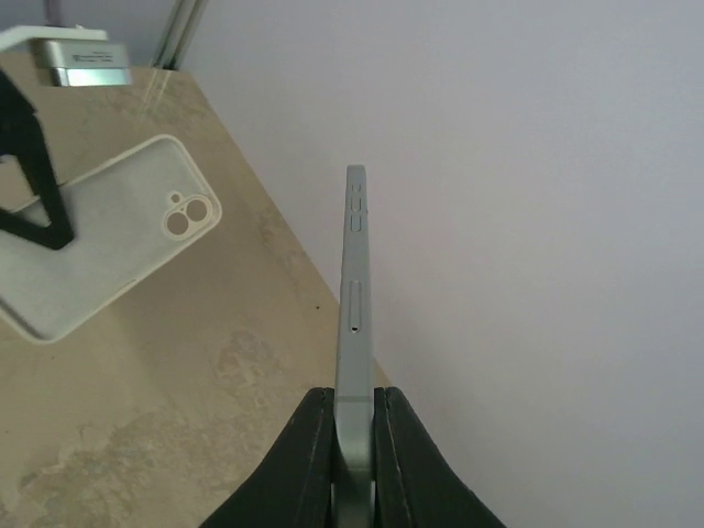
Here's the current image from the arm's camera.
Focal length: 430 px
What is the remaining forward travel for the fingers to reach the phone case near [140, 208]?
~0.207 m
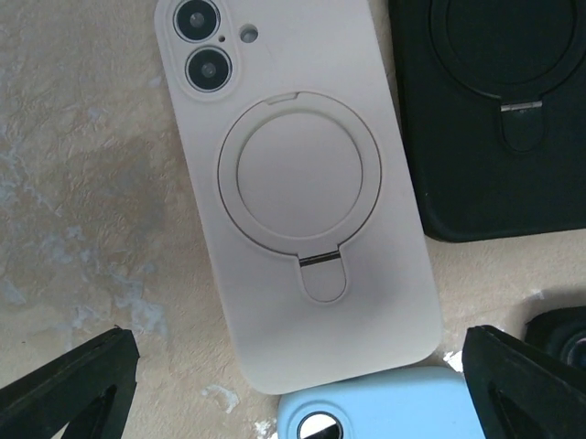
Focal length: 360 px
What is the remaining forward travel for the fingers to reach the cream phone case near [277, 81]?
~0.061 m
